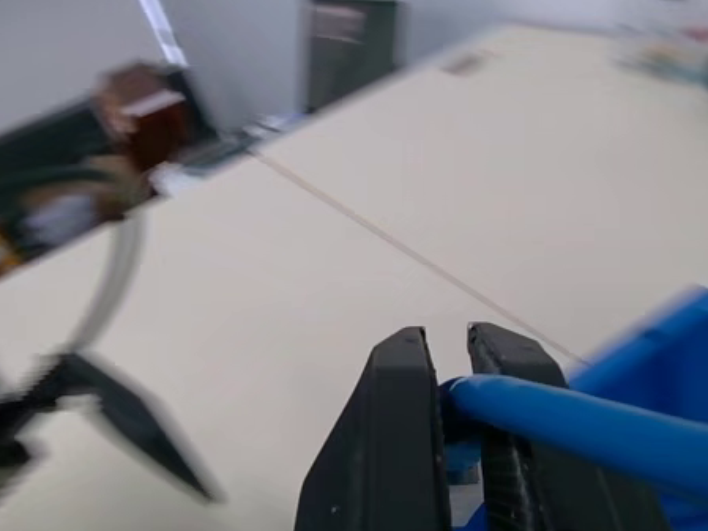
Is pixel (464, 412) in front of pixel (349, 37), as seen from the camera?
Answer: Yes.
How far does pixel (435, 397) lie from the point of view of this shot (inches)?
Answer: 2.9 inches.
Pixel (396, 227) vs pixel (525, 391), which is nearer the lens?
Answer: Pixel (525, 391).
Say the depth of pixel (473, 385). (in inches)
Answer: 2.9 inches.
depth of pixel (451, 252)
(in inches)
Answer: 18.0 inches.
